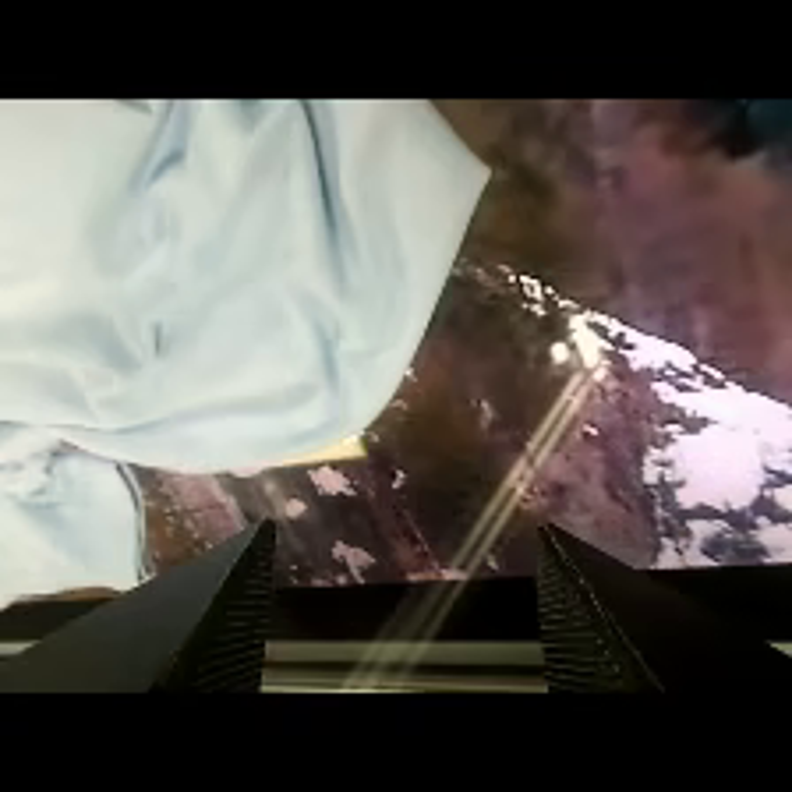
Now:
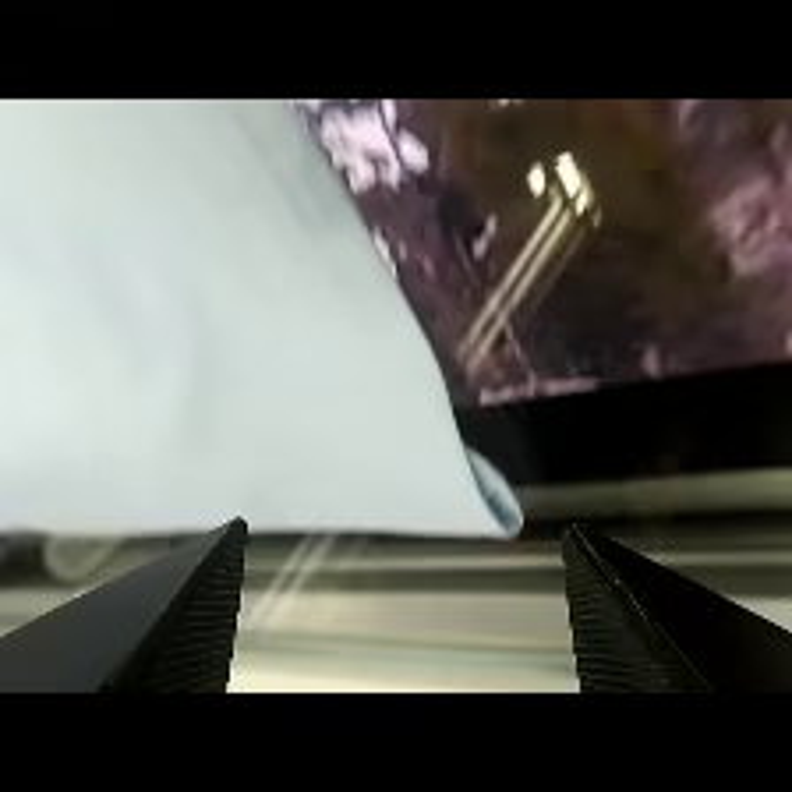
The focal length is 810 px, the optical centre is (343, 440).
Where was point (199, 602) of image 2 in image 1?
on the gripper
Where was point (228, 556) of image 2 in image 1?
on the gripper
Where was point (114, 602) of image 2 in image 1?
on the gripper
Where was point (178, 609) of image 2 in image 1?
on the gripper
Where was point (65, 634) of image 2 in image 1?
on the gripper
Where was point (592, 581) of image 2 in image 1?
on the gripper
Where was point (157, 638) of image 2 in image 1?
on the gripper
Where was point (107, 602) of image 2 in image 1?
on the gripper
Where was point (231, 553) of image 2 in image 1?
on the gripper
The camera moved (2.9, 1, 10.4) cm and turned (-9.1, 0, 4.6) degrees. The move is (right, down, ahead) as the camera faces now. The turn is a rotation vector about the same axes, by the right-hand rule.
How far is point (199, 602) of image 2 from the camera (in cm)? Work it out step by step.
Same point in image 1: it moves with the camera, so can't triangulate
Estimated depth ≈ 13.9 cm
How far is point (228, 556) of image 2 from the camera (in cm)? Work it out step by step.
Same point in image 1: it moves with the camera, so can't triangulate
Estimated depth ≈ 15.4 cm
